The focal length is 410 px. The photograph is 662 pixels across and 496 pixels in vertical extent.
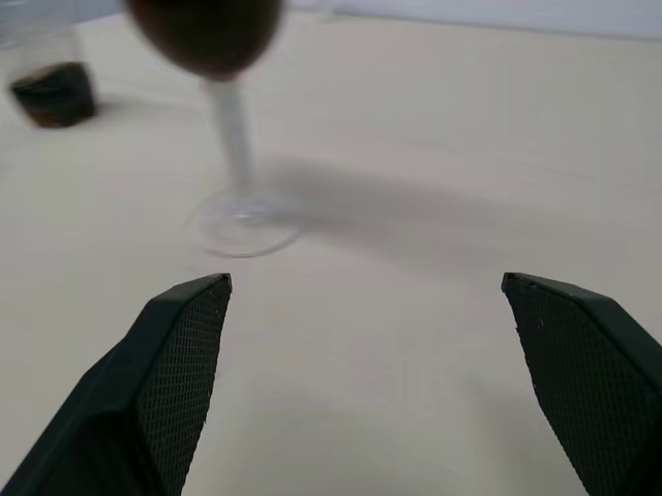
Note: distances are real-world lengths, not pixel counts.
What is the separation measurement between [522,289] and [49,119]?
408 mm

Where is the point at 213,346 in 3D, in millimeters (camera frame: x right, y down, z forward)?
(-25, 22, 90)

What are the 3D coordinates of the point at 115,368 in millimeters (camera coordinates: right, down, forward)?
(-31, 18, 60)

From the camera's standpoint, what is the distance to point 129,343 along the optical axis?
6.4cm

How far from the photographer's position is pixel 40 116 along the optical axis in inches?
13.83

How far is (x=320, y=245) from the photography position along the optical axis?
222 mm

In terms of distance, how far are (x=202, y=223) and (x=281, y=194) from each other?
53 mm

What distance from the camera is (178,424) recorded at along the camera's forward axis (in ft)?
0.224

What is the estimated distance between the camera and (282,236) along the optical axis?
0.753 ft

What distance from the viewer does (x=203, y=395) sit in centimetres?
8.1

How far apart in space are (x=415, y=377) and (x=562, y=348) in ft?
0.238

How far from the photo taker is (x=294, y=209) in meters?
0.248

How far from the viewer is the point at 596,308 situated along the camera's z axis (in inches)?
2.85

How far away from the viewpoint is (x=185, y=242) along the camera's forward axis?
8.99 inches

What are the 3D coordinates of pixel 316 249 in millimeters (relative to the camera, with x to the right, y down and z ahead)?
(-5, 1, 220)

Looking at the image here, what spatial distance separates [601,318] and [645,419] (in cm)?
1.7

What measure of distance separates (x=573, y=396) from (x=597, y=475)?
0.50 inches

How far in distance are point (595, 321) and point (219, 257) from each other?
0.181 metres
